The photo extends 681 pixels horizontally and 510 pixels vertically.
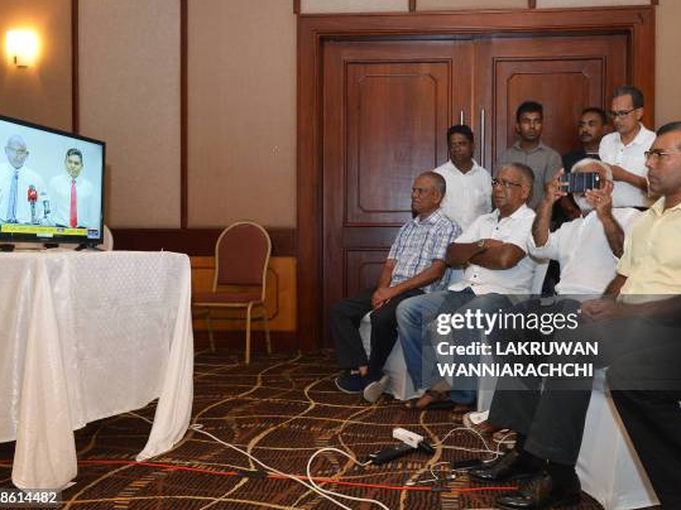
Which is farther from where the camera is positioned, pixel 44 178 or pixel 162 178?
pixel 162 178

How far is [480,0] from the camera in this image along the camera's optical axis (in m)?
5.03

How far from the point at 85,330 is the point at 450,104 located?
11.5 ft

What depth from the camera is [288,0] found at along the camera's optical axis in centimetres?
518

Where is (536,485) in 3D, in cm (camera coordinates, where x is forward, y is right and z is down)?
(214, 60, 71)

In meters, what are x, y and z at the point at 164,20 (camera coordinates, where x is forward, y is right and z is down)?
(5.33, -1.33, -1.77)

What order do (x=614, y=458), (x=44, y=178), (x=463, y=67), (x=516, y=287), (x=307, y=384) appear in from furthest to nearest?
(x=463, y=67), (x=307, y=384), (x=516, y=287), (x=44, y=178), (x=614, y=458)

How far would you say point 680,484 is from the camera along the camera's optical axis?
5.87 ft

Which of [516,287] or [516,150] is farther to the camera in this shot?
[516,150]

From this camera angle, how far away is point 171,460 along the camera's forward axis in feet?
8.66

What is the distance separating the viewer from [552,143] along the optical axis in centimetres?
504

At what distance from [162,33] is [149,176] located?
42.6 inches

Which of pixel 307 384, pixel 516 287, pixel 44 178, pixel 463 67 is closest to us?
pixel 44 178

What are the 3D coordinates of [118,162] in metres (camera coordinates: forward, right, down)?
(5.42, -1.71, -0.71)

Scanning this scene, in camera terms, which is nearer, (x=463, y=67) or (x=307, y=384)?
(x=307, y=384)

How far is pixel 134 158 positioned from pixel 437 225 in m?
2.68

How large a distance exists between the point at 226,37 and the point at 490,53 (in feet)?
6.44

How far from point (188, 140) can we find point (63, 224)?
2646 millimetres

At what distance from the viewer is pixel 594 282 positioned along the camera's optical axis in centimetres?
286

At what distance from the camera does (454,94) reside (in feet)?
16.9

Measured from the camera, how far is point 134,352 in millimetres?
2625

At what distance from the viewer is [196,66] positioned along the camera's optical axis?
17.4ft

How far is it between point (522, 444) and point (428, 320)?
4.13 feet
